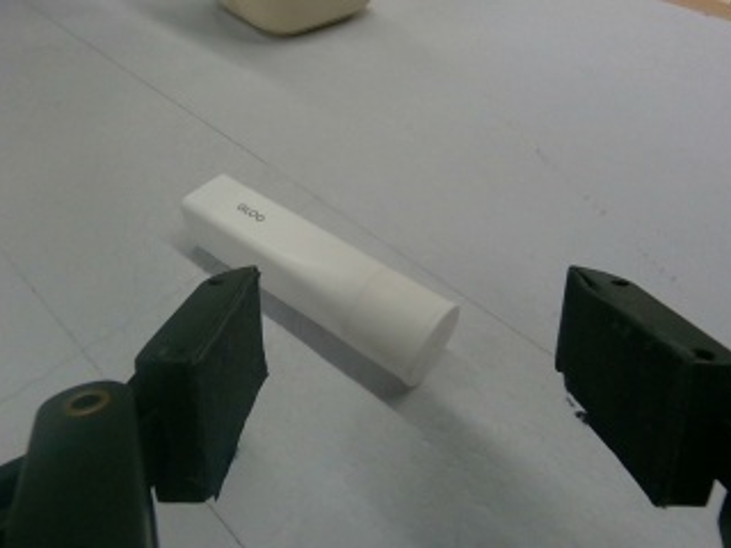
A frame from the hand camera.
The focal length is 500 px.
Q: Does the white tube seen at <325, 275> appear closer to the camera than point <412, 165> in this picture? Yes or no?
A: Yes
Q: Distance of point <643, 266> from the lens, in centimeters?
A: Around 17.3 cm.
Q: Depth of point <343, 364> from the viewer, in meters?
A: Approximately 0.142 m.
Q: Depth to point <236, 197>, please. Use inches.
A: Its depth is about 6.1 in.
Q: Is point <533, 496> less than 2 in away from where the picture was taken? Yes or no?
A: No
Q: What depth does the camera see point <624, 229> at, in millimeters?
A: The camera is 184 mm from point <624, 229>.
